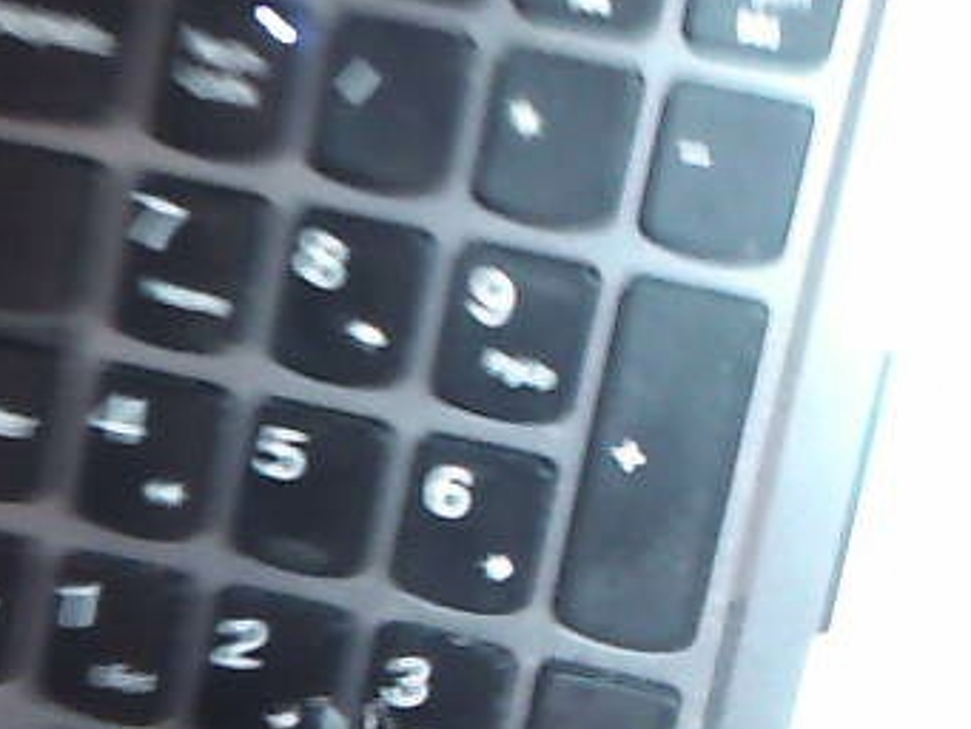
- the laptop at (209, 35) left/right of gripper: left
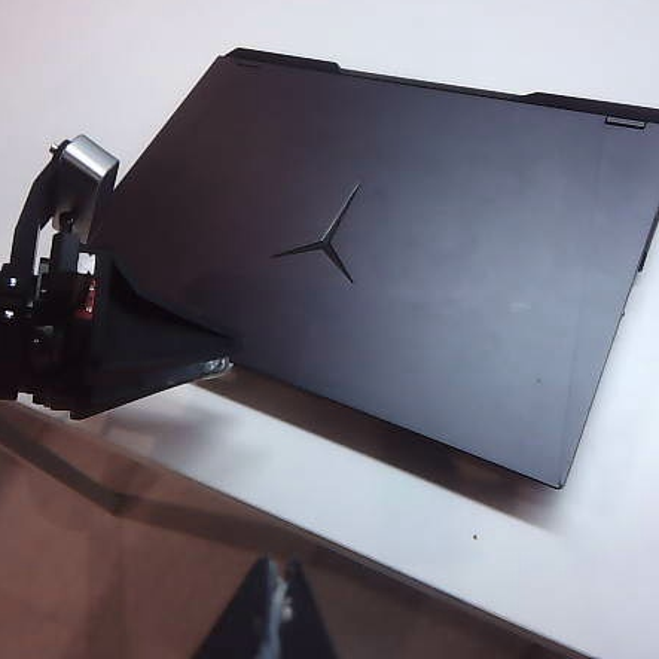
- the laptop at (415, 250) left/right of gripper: right
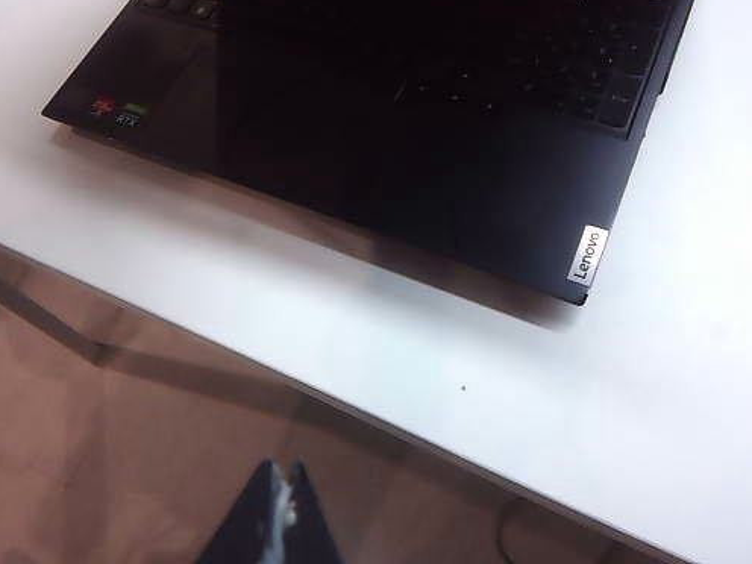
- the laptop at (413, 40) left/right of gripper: right
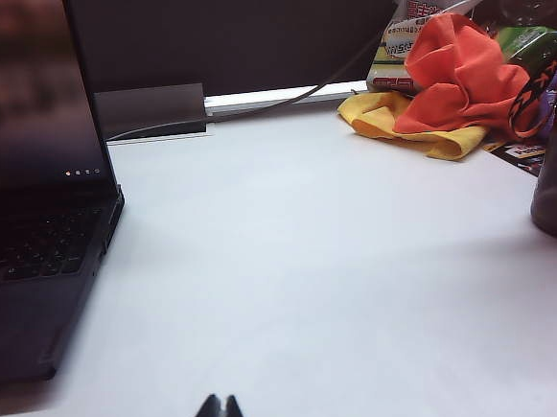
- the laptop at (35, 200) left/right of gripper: left
